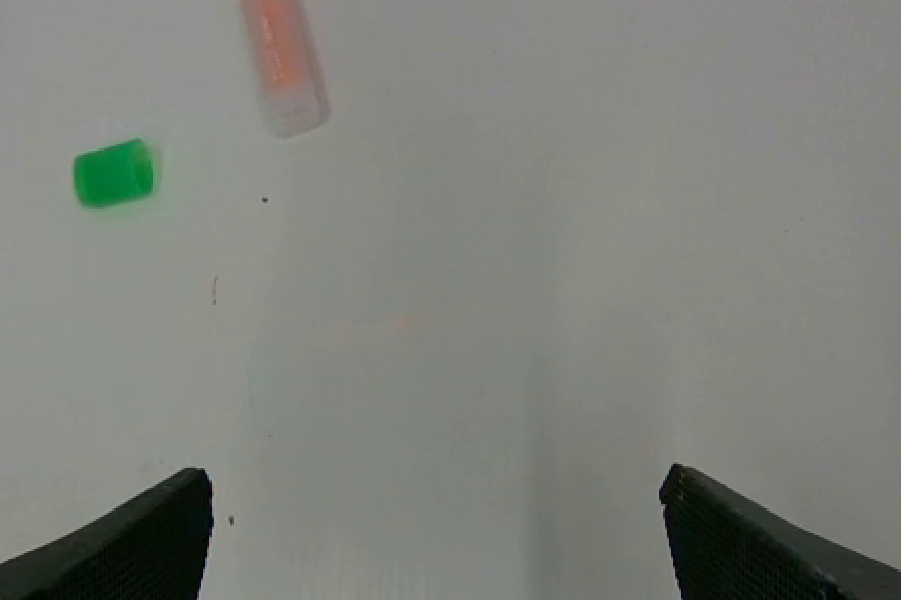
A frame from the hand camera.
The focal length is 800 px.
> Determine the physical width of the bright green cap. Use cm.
3.4
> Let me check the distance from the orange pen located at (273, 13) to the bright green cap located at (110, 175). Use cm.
10.7
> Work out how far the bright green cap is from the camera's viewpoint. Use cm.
34.9
